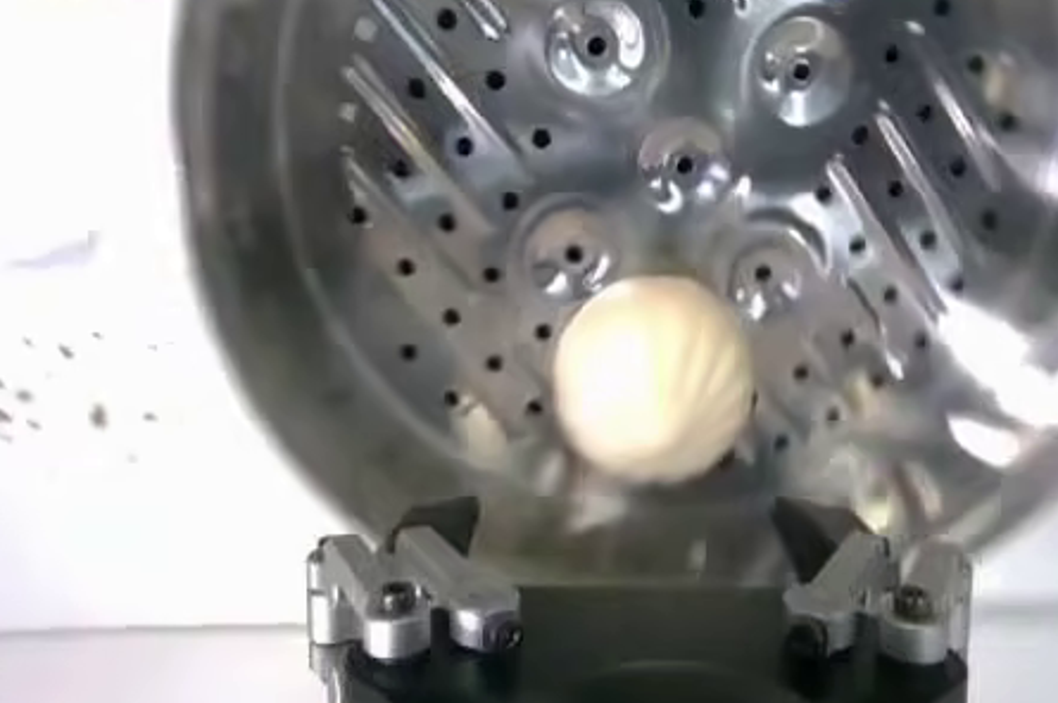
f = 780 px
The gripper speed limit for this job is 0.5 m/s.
Would you mind estimating how wide the baozi at pixel (655,378) is? Answer in m. Format: JSON
Answer:
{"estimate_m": 0.070}
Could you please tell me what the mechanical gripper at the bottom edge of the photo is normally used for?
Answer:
It is normally used for grasping and moving objects.
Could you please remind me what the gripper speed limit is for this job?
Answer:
0.5 m/s
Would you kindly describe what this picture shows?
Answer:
A pale, pleated item that looks like a bun sits in a shiny metal container with many small holes, with an open gripper at the bottom edge.
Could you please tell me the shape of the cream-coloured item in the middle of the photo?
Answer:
It is round.
